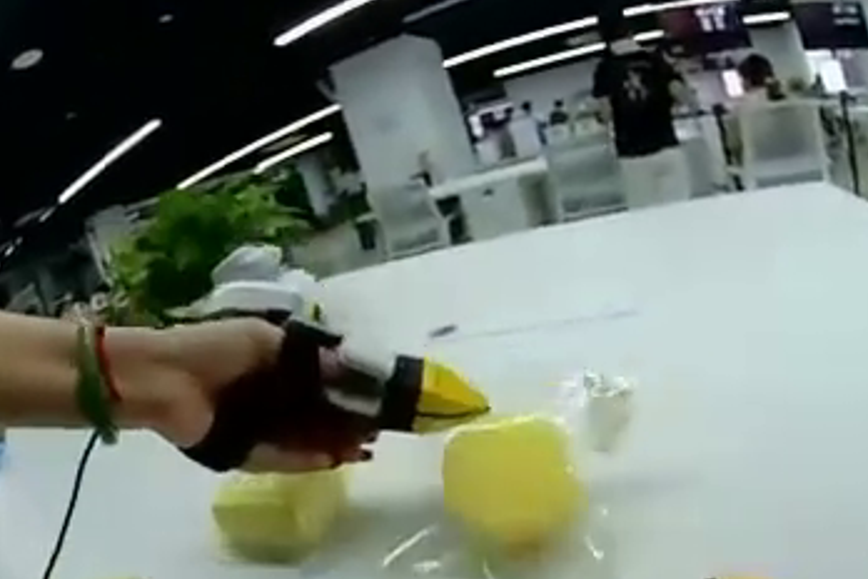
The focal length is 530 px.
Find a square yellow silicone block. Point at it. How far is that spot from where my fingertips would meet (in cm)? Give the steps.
Where the fingertips would meet: at (471, 575), depth ≈ 12.8 cm
Square yellow silicone block: at (515, 492), depth ≈ 27.8 cm
Ahead = object depth - fingertip depth = 27.8 - 12.8 = 15.0 cm
Right of the fingertips ≈ 3.6 cm
Down from the fingertips ≈ 1.7 cm
Distance = sqrt(ahead^2 + right^2 + down^2) = sqrt(15.0^2 + 3.6^2 + 1.7^2) = 15.5 cm
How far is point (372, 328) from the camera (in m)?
0.82
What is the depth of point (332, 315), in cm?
100.3
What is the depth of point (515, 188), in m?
3.13
